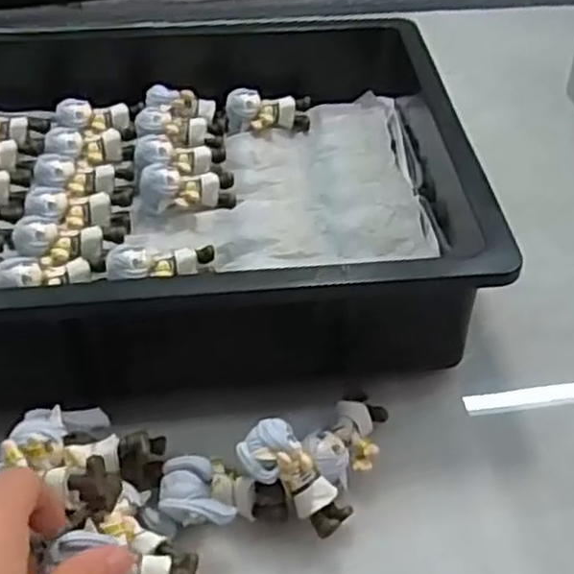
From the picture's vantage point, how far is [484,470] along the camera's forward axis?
1.280 feet

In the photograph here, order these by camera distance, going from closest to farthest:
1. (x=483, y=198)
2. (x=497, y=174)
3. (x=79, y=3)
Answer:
(x=483, y=198) < (x=497, y=174) < (x=79, y=3)

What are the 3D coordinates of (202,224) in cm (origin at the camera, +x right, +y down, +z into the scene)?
(-5.5, -4.1, 51.6)

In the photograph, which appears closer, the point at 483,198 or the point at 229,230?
the point at 483,198

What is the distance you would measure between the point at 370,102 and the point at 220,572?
0.395 meters

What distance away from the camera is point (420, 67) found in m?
0.538

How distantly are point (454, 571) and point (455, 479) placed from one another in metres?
0.053

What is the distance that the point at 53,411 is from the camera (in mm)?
371

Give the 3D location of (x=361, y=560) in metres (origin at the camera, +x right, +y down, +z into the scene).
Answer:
(0.036, 0.132, 0.353)

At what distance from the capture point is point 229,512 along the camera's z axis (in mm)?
356

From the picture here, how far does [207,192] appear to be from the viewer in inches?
20.56

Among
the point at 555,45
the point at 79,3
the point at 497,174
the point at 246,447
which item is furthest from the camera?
the point at 79,3

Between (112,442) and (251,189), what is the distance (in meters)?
0.232

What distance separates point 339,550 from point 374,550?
0.69 inches

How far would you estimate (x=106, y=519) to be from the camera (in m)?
0.332

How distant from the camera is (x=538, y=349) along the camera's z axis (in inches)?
21.17

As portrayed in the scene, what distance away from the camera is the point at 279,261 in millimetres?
482

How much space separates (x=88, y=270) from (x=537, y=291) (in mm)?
310

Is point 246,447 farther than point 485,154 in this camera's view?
No

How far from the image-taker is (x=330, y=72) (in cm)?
62.4

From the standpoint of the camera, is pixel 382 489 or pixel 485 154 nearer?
pixel 382 489

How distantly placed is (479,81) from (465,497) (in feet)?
1.391

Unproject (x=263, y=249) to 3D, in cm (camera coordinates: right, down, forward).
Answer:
(-1.4, -2.4, 48.9)
